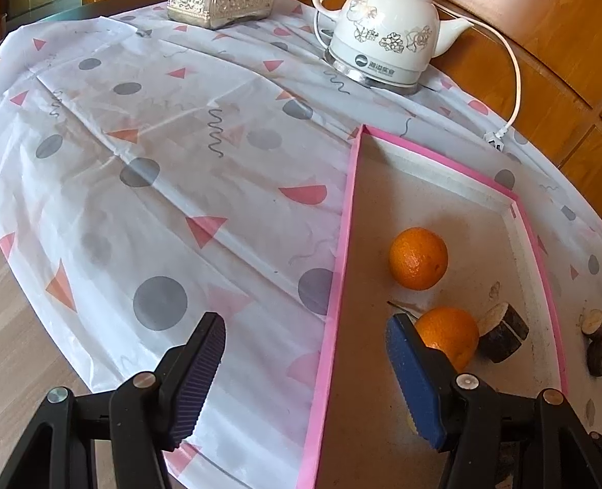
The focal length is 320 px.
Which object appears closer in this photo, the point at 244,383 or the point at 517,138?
the point at 244,383

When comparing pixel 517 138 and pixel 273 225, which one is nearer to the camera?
pixel 273 225

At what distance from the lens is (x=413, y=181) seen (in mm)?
273

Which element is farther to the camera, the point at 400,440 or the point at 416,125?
the point at 416,125

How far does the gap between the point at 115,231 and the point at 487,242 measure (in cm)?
30.1

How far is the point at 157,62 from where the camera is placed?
30.6 cm

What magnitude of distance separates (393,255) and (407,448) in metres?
0.116

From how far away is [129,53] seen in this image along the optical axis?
31.1 centimetres

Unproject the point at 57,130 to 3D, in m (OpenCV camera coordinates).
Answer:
(-0.217, -0.099, 0.204)

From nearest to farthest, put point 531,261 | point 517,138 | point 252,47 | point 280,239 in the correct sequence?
point 280,239
point 531,261
point 252,47
point 517,138

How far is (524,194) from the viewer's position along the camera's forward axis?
12.83 inches

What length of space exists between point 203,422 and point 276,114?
265mm

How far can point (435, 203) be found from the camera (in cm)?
26.4

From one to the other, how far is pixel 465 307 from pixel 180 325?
0.191 m

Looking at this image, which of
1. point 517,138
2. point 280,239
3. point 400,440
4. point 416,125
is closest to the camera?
point 400,440

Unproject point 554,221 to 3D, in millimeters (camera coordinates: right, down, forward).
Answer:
(347, -29, 328)

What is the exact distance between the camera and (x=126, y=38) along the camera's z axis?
33.3cm

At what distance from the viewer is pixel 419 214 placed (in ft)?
0.817

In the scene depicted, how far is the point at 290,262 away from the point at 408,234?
7.5cm

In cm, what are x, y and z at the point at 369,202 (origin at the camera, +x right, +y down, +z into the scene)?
(5.3, -3.3, 24.0)

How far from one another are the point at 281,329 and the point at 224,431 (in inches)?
2.50

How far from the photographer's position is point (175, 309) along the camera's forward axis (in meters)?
0.157

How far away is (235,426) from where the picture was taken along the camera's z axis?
0.133 metres
